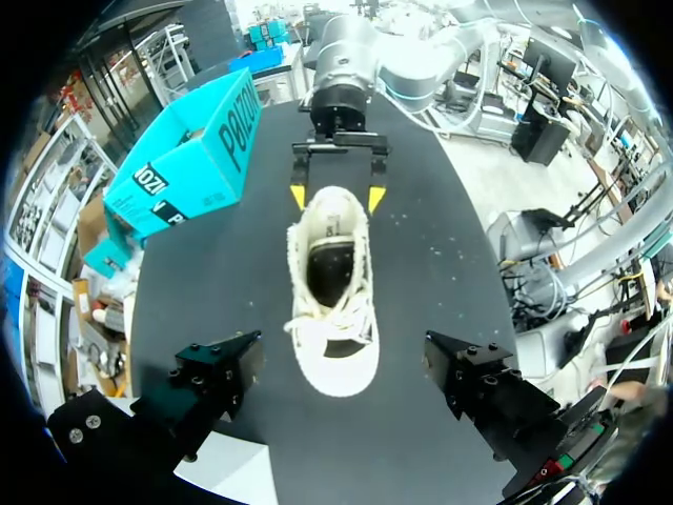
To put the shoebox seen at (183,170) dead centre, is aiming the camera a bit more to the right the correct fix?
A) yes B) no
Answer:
B) no
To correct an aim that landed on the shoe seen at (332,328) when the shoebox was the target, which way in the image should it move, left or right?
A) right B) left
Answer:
B) left
